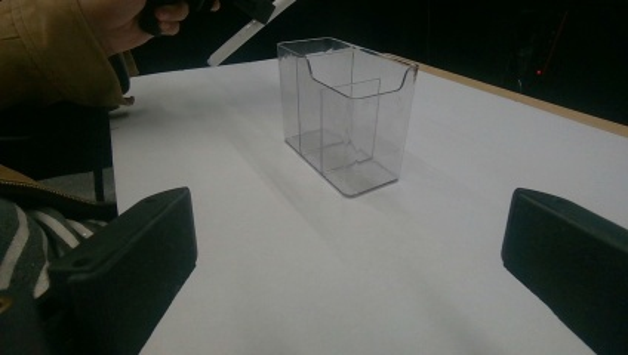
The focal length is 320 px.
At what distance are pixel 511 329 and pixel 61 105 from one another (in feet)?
1.606

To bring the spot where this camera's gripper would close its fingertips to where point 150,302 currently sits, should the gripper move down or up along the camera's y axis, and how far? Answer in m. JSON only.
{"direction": "down", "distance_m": 0.021}

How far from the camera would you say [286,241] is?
229mm

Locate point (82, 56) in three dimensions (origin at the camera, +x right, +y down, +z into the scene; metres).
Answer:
(-0.254, -0.132, 0.351)

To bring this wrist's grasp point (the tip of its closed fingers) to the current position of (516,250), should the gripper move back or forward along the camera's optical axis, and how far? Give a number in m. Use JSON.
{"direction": "back", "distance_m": 0.031}

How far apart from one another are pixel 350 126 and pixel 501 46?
2439 millimetres

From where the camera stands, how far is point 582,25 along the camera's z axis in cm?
181.6

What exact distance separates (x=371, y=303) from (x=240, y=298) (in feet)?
0.250

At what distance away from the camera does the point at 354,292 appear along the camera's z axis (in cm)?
19.4

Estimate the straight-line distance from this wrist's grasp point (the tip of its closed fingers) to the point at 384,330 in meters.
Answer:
0.102

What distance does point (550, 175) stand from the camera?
302 millimetres

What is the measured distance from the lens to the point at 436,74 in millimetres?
623

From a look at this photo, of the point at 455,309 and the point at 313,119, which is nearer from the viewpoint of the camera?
the point at 455,309

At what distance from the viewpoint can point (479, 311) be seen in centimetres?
18.3

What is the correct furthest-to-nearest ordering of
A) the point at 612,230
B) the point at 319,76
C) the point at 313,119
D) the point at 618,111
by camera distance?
the point at 618,111 → the point at 319,76 → the point at 313,119 → the point at 612,230

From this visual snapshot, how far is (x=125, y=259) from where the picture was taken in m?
0.061

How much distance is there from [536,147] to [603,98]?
6.704 feet

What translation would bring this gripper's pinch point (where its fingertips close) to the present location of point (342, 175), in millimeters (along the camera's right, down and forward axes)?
(16, -8, 159)

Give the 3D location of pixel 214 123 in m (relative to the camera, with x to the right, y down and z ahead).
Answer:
(-0.122, -0.066, 0.396)

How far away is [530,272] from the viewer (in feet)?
0.255

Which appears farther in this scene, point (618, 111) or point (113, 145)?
point (618, 111)

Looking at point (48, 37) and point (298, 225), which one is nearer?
point (298, 225)

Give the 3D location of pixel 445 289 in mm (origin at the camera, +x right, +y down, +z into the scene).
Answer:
(80, 69, 196)

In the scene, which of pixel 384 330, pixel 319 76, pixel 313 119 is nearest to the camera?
pixel 384 330

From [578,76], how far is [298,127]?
2.295 metres

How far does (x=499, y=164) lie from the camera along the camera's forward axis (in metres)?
0.318

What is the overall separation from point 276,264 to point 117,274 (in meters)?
0.157
